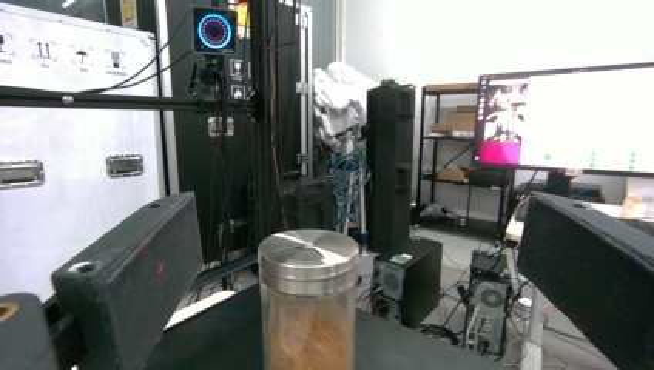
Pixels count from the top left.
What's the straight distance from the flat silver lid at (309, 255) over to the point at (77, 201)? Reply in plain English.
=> Looks like 68.0 inches.
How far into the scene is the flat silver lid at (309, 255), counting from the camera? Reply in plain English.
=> Looks like 6.1 inches.
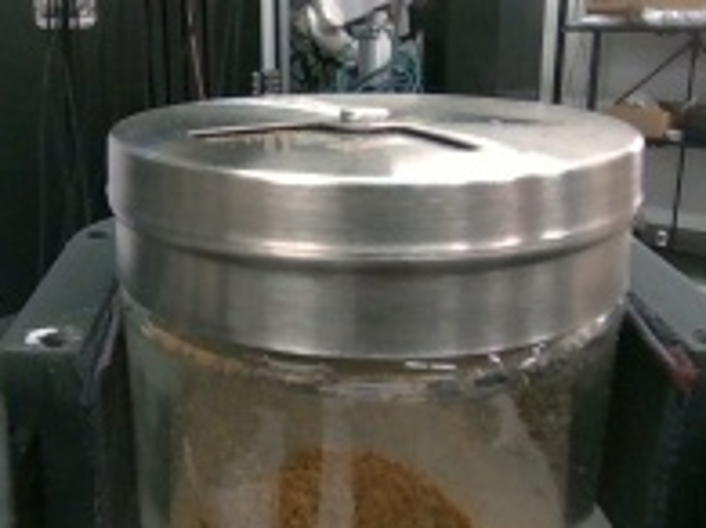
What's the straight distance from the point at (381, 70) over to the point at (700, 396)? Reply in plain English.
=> Looks like 85.4 inches.
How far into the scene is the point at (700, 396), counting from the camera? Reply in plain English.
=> Looks like 3.1 inches.
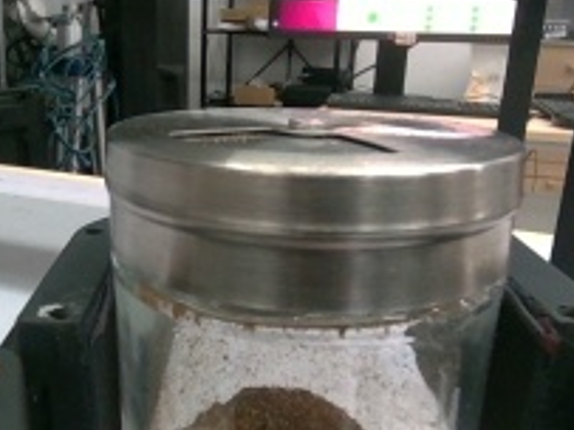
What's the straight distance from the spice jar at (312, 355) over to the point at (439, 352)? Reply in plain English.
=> Looks like 0.5 inches.
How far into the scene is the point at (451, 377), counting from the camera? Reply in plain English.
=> Looks like 2.5 inches.
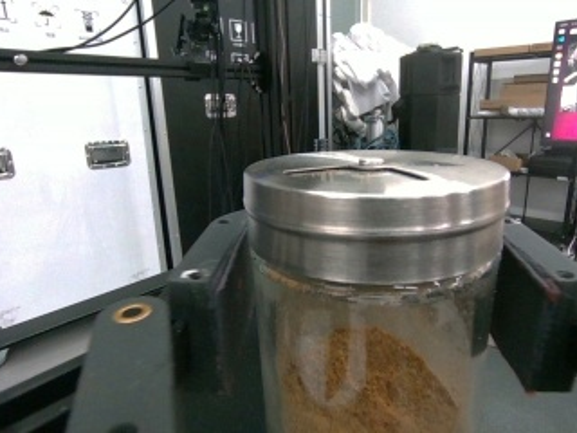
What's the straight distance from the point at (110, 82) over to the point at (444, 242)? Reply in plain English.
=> Looks like 69.7 inches.
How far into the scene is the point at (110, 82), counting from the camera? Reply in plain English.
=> Looks like 62.7 inches.
